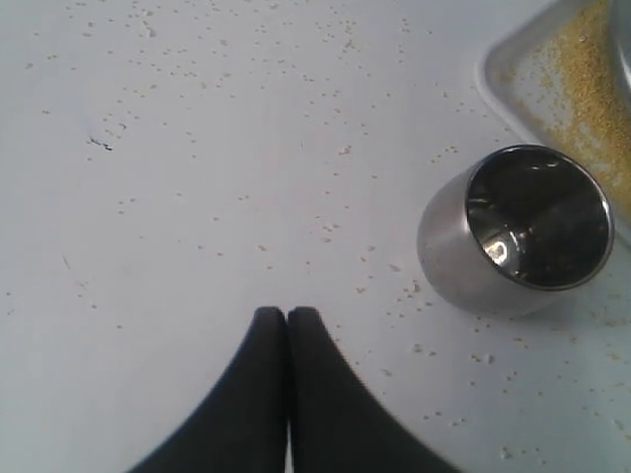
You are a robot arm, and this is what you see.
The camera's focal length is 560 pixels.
A gripper closing on the small steel cup located at <518, 230> needs an opening of about 9.3 cm.
